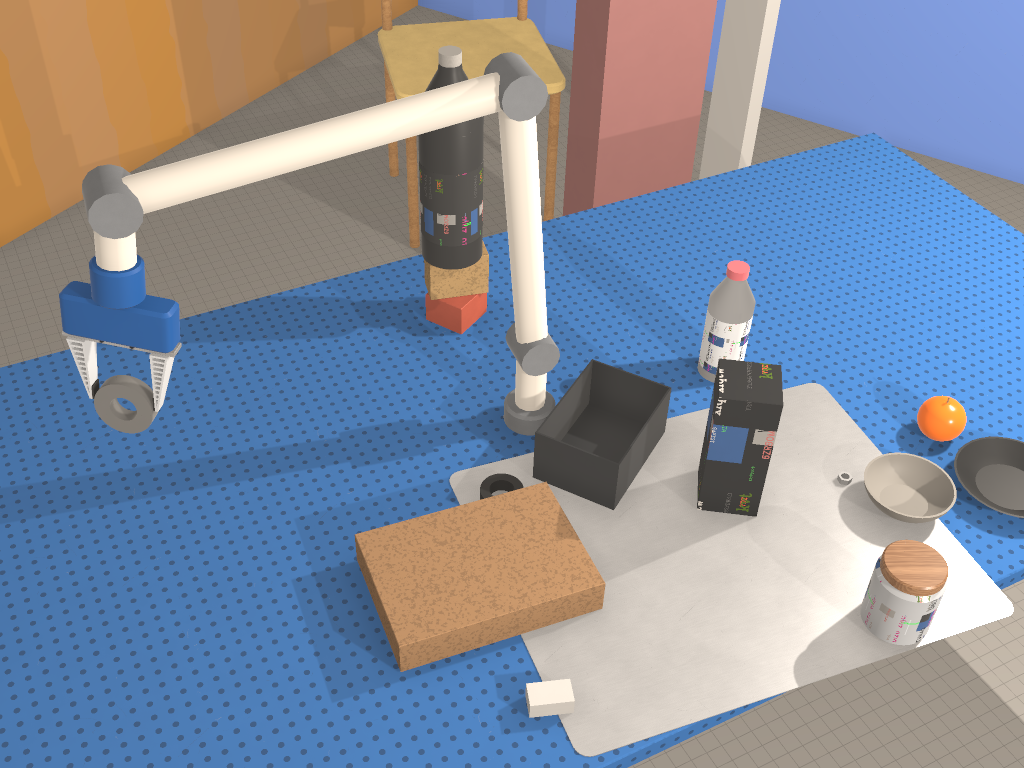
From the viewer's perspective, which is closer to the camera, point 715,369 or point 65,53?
point 715,369

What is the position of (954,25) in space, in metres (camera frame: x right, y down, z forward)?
(1.290, -1.045, 3.400)

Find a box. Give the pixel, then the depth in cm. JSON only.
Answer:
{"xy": [477, 574], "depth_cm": 133.3}

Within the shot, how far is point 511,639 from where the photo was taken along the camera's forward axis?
132.5cm

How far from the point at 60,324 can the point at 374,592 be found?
6.255 ft

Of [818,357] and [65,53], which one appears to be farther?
[65,53]

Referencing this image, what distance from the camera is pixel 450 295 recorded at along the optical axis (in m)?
1.722

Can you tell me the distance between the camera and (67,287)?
4.101 ft

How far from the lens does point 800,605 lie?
4.497 feet

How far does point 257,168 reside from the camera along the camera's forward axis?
3.913 feet

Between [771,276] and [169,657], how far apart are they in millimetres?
1091

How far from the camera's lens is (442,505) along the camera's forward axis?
147.8 cm

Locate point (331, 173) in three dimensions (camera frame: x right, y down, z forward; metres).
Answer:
(-0.541, -0.631, 3.497)

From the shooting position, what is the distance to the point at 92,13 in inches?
123.66

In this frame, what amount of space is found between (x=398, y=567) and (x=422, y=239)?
1.733 ft

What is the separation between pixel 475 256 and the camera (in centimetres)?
166.7

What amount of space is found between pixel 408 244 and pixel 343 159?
1.647 feet

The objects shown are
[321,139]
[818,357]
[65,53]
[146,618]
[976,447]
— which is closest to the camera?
[321,139]
